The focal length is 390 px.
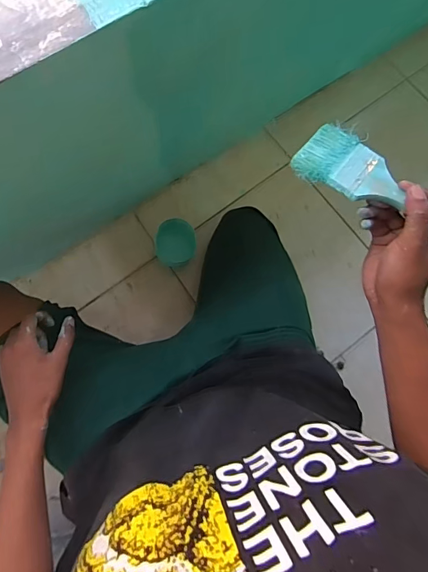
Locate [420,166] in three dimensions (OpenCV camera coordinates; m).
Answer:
(0.536, -0.331, 1.072)

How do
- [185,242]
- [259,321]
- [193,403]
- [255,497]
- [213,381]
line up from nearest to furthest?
[255,497] → [193,403] → [213,381] → [259,321] → [185,242]

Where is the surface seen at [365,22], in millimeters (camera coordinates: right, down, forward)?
(329, -569, 784)

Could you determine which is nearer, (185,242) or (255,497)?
(255,497)

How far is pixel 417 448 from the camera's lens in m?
0.487

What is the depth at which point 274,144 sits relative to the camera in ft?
3.119

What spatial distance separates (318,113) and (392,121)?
0.769ft

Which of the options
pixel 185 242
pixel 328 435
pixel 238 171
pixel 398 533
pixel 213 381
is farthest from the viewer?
pixel 238 171

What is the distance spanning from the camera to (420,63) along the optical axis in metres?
1.018

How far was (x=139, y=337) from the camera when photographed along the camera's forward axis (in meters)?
0.874

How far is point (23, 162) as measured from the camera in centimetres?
78.7

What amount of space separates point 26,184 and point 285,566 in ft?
2.614

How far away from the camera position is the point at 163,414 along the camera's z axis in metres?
0.516

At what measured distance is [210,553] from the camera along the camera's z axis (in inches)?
11.88

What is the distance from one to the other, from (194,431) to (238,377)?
0.174m

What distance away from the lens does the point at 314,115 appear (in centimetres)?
98.7

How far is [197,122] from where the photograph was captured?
0.865 meters

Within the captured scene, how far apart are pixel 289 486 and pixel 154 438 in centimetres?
17.1

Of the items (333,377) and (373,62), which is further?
(373,62)

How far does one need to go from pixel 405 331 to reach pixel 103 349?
425mm

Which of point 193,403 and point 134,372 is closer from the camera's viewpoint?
point 193,403

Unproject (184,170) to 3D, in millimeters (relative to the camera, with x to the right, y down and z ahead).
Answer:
(-71, -283, 897)

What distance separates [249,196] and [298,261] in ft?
0.623
